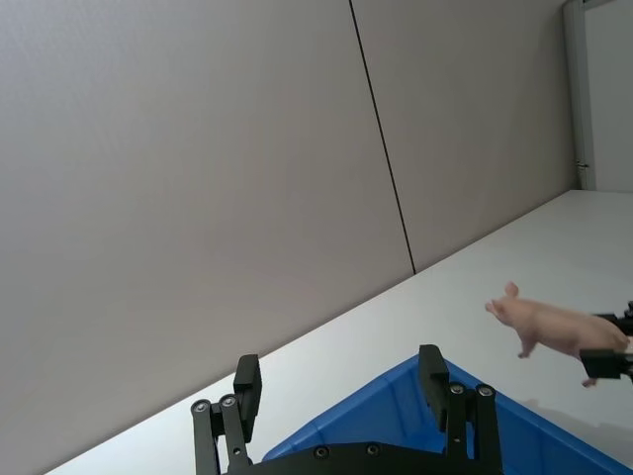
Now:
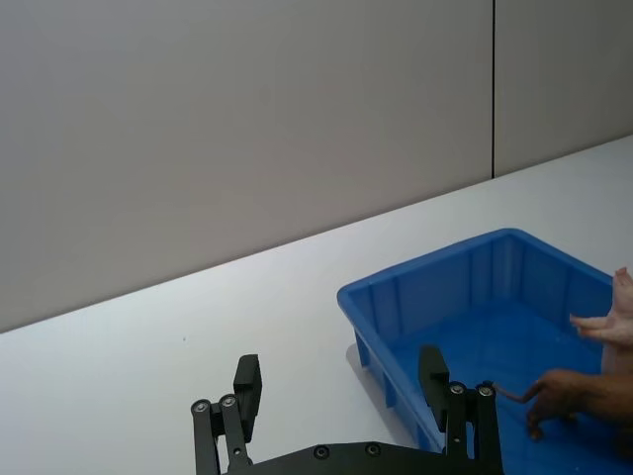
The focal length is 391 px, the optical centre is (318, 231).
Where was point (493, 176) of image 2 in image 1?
[414, 271]
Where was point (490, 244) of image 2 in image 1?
[408, 375]
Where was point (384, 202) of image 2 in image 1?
[314, 317]
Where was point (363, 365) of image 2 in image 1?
out of view
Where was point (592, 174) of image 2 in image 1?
[501, 258]
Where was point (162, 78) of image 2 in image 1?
[65, 244]
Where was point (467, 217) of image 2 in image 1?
[395, 322]
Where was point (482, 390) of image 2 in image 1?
on the gripper
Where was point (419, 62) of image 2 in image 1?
[324, 185]
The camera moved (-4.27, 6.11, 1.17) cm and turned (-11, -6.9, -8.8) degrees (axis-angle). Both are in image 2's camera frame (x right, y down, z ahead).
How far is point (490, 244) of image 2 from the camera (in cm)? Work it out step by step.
Same point in image 1: (408, 375)
Lens distortion: small
Corrected for the turn = (408, 375) rotated by (11, 6.9, 8.8) degrees = (436, 313)
Parallax in y = 313 - 244 = 69 px
Pixels from centre = 313 - 231 = 82 px
Depth = (focal length × move down - pixels from centre × move ahead) / parallax = (391 × 6.11 - 82 × 1.17) / 69 = (2389.01 - 95.94) / 69 = 2293.07 / 69 = 33.2 cm
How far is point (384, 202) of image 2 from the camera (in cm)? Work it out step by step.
Same point in image 1: (314, 317)
Lens distortion: small
Corrected for the turn = (314, 317) rotated by (11, 6.9, 8.8) degrees = (354, 243)
Parallax in y = 243 - 202 = 41 px
Pixels from centre = 243 - 231 = 12 px
Depth = (focal length × move down - pixels from centre × move ahead) / parallax = (391 × 6.11 - 12 × 1.17) / 41 = (2389.01 - 14.04) / 41 = 2374.97 / 41 = 57.9 cm
